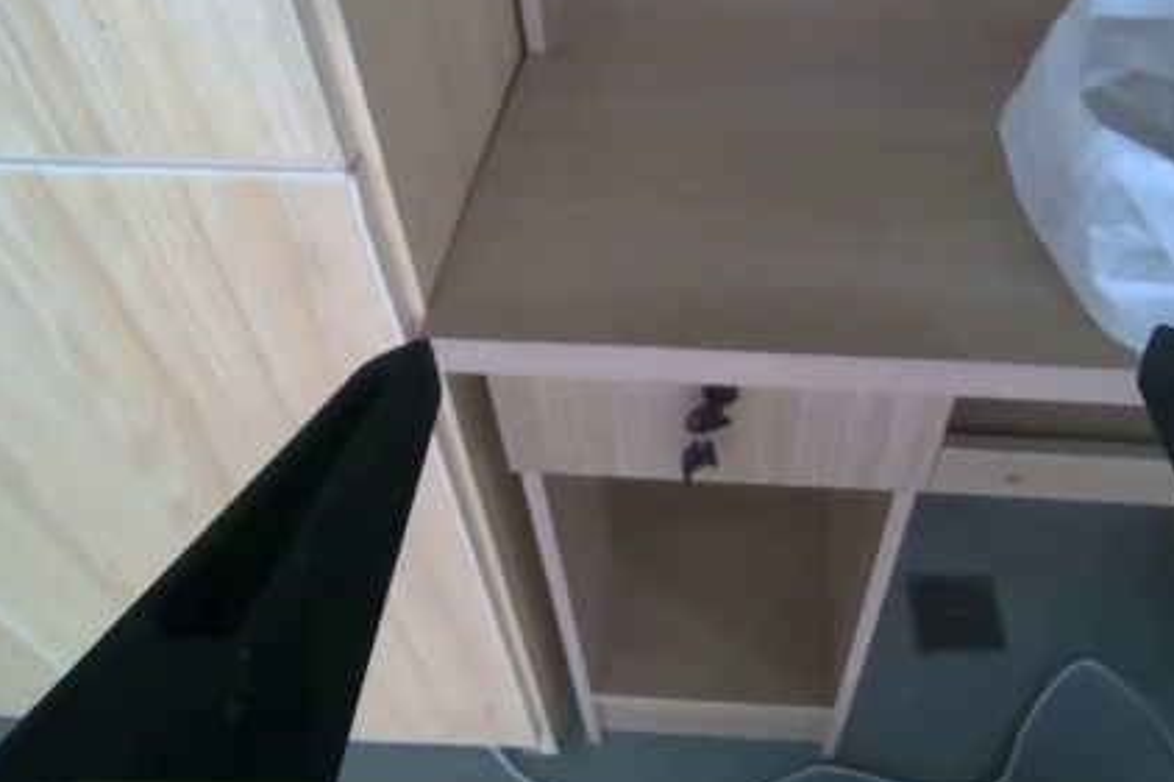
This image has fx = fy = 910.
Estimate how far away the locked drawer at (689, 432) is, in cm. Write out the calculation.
Physical size: about 27.1 cm
Endpoints: (502, 423), (939, 444)
Apparent size = sqrt((939 - 502)^2 + (444 - 423)^2) = 438 px
Distance = focal length * physical size / apparent size = 910 * 27.1 / 438 = 56.3 cm
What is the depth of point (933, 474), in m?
0.59
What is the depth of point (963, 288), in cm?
52.9
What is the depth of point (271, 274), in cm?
46.3
